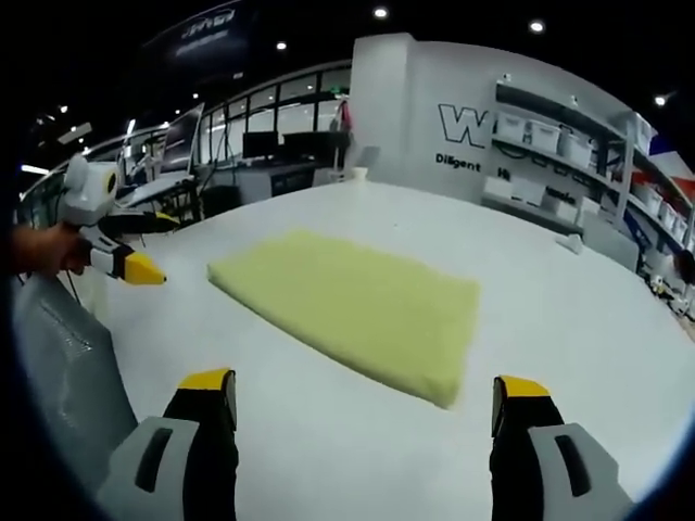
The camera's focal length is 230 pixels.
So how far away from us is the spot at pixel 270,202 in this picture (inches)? 27.4 inches
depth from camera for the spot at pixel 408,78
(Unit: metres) 1.906 metres
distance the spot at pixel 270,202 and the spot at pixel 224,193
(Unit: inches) 81.7 inches
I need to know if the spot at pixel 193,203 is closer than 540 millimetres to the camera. no
